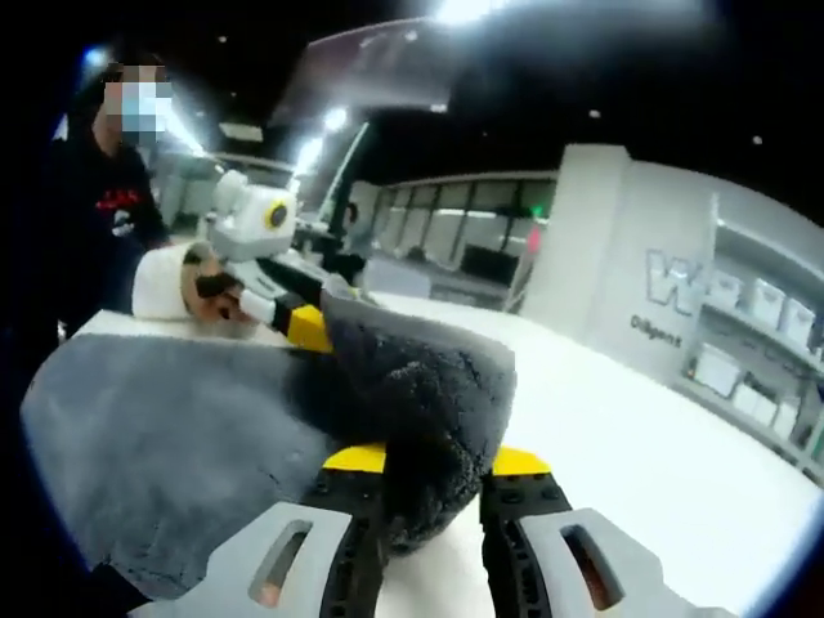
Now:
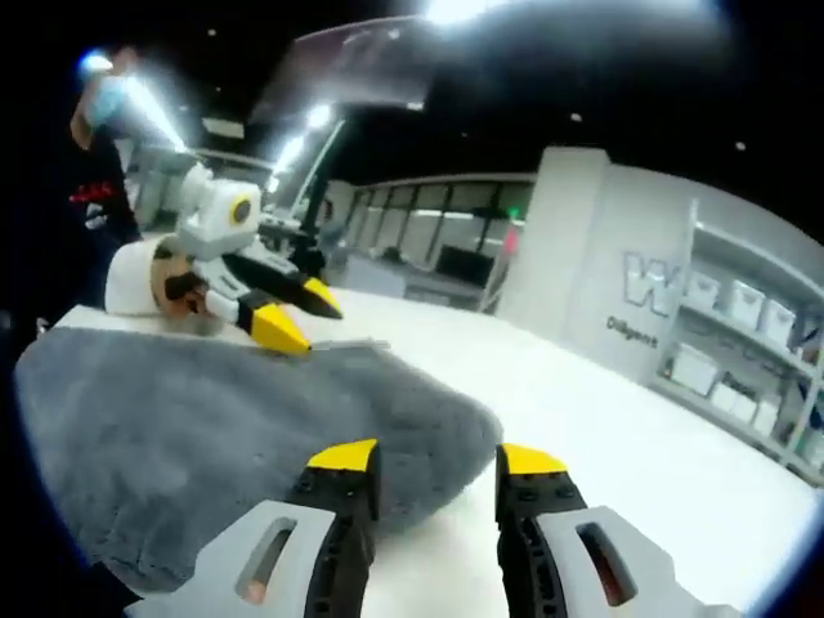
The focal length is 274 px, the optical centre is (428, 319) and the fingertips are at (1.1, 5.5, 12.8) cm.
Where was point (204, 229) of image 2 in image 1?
[239, 231]
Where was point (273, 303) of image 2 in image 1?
[311, 304]
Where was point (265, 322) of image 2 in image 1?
[304, 322]
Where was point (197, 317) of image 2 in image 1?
[228, 322]
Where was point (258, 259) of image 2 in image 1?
[291, 265]
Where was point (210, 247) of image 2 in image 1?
[245, 249]
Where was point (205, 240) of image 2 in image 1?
[240, 241]
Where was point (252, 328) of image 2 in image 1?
[290, 329]
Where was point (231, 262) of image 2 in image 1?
[266, 265]
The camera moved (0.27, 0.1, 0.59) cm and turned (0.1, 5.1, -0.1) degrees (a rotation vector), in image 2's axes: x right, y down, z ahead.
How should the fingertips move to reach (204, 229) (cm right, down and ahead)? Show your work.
Match in image 1: (239, 231)
Lens distortion: too large to triangulate
Depth ~ 15.1 cm
Right of the camera ~ -17.6 cm
Down from the camera ~ -7.0 cm
From the fingertips = (right, down, depth) - fingertips = (-17.6, -7.0, 15.1) - (1.1, 5.5, 12.8) = (-18.7, -12.5, 2.3) cm
Between the fingers? no
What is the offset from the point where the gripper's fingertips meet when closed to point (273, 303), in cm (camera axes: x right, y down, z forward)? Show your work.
Match in image 1: (311, 304)
Lens distortion: too large to triangulate
Depth ~ 19.2 cm
Right of the camera ~ -12.3 cm
Down from the camera ~ -1.3 cm
From the fingertips = (right, down, depth) - fingertips = (-12.3, -1.3, 19.2) - (1.1, 5.5, 12.8) = (-13.4, -6.8, 6.4) cm
Between the fingers? no
